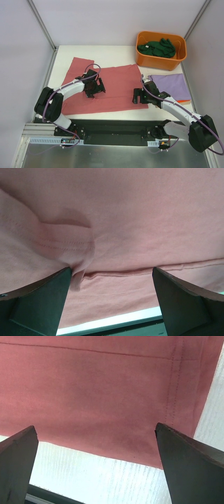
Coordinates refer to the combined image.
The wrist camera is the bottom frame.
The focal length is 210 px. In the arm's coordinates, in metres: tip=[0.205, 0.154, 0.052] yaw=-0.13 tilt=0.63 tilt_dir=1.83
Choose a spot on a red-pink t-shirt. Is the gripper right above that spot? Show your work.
Red-pink t-shirt: pixel (87, 354)
Spot straight below the gripper: (110, 409)
Offset right in the picture ≈ -0.020 m
Offset up in the picture ≈ 0.049 m
Picture right, in the arm's axes = (cos(yaw), sin(yaw)) = (cos(-0.13), sin(-0.13)) = (0.992, -0.130)
Picture up, in the arm's axes = (-sin(yaw), cos(yaw)) = (0.130, 0.992)
Move = offset right · picture right + offset up · picture up = -0.020 · (0.992, -0.130) + 0.049 · (0.130, 0.992) = (-0.013, 0.051) m
Goal = tip + move = (0.205, 0.154) + (-0.013, 0.051) = (0.192, 0.205) m
Distance to move = √((-0.013)² + 0.051²) = 0.053 m
Lined up (within 0.02 m)? 0.053 ≥ 0.02, so no
